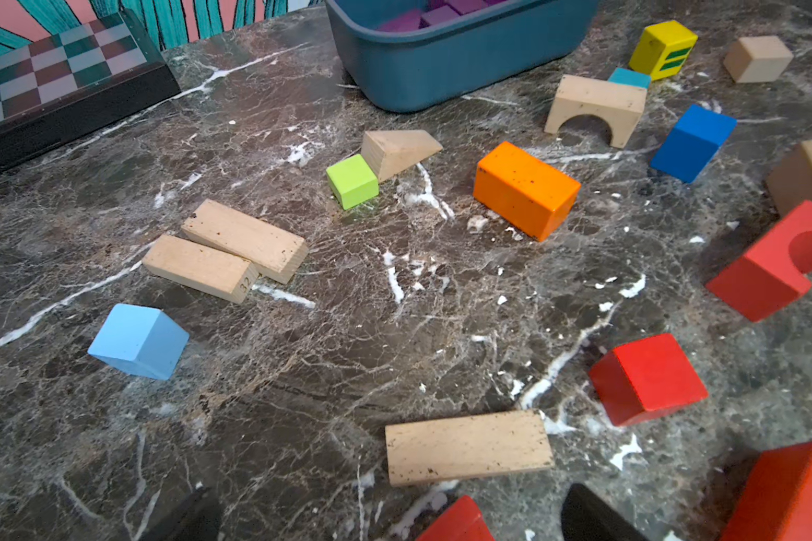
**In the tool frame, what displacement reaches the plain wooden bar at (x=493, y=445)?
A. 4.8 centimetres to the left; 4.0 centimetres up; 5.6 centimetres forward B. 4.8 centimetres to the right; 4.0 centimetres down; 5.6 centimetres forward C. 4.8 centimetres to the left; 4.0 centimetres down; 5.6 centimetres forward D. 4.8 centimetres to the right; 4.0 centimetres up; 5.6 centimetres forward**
B

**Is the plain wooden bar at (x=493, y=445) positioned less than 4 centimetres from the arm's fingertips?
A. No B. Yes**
A

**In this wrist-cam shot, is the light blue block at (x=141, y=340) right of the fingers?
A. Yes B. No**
B

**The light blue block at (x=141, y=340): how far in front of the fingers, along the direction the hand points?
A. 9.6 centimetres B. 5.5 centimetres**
A

